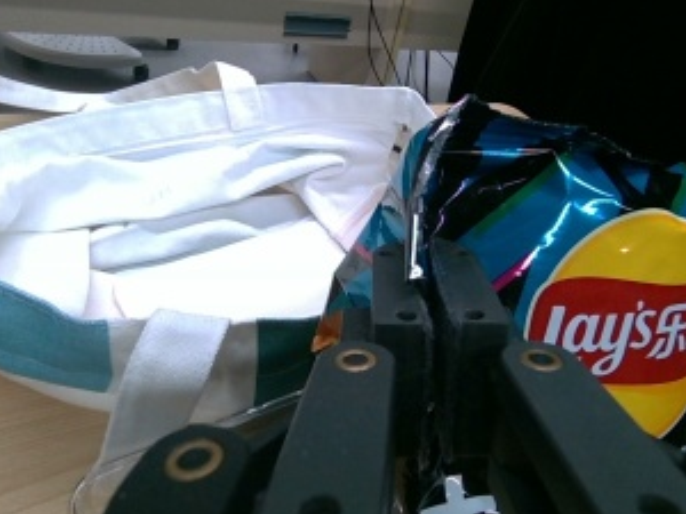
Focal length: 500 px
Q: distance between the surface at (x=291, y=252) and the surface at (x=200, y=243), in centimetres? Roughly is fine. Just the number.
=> 6
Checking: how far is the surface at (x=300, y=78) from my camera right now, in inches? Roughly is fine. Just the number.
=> 78
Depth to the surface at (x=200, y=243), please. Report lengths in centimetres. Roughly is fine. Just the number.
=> 34
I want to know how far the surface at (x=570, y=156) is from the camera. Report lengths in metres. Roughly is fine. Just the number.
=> 0.11
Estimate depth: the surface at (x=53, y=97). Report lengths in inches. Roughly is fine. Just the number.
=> 17
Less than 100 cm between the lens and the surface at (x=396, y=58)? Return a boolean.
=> false
